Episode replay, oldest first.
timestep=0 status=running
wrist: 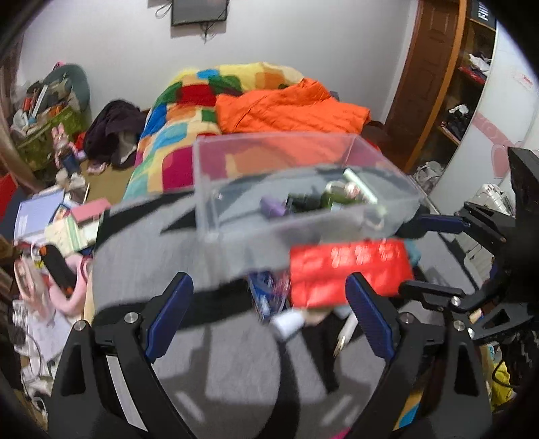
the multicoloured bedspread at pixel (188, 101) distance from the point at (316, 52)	1440 mm
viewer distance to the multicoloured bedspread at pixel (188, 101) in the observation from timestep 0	646 mm
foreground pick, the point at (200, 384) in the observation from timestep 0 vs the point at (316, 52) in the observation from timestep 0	The point at (200, 384) in the observation from timestep 0
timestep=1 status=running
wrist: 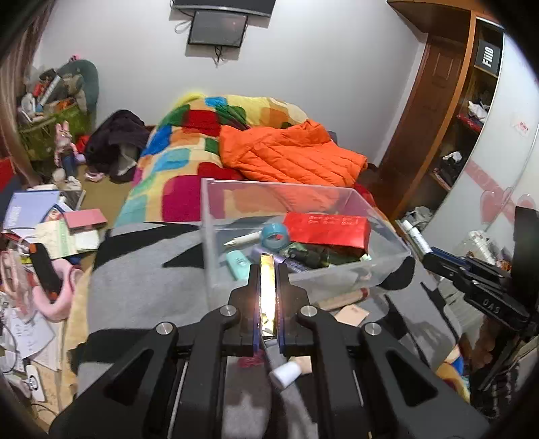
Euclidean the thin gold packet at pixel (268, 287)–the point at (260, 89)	1782 mm
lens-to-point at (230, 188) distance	275 mm
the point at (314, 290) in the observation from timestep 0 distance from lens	163 mm
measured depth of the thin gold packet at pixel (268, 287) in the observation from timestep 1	102 mm
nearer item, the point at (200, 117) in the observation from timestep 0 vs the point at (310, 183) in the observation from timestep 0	The point at (310, 183) in the observation from timestep 0
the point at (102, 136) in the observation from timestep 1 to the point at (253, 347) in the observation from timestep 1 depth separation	551 mm
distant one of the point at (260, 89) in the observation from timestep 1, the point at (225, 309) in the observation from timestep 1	The point at (260, 89) in the observation from timestep 1
